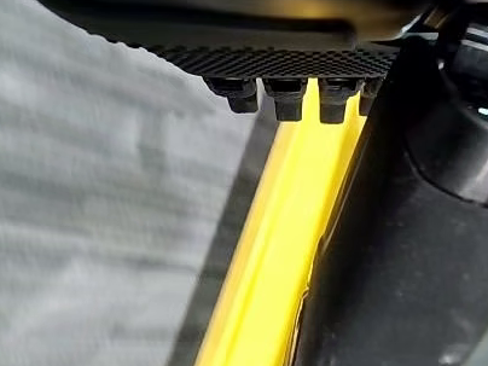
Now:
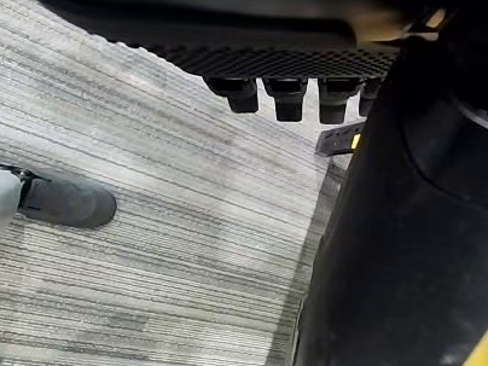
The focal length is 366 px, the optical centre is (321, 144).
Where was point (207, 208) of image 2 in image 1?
[150, 96]
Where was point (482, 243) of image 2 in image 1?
on the gripper
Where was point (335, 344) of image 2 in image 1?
on the gripper
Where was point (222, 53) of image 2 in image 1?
on the gripper
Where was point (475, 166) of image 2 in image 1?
on the gripper
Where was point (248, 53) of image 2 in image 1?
on the gripper
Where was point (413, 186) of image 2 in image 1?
on the gripper
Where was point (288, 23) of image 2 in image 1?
on the gripper
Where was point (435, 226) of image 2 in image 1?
on the gripper
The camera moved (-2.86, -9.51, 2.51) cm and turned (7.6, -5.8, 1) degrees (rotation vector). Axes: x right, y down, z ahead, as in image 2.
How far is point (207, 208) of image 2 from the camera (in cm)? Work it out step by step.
In image 1: (150, 96)
Lens distortion: small
Without the rotation = (150, 96) rotated by (-7.6, 5.8, -1) degrees = (194, 148)
Disparity in y = 148 - 208 = -60 px
Pixels from centre = 148 - 144 = 4 px
Depth = (focal length · move down - pixels from centre · move ahead) / disparity = (366 · (-9.51) - 4 · 2.51) / (-60) = (-3480.66 - 10.04) / (-60) = -3490.7 / (-60) = 58.2 cm
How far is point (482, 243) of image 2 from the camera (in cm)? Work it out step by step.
In image 1: it moves with the camera, so can't triangulate
Estimated depth ≈ 7.2 cm
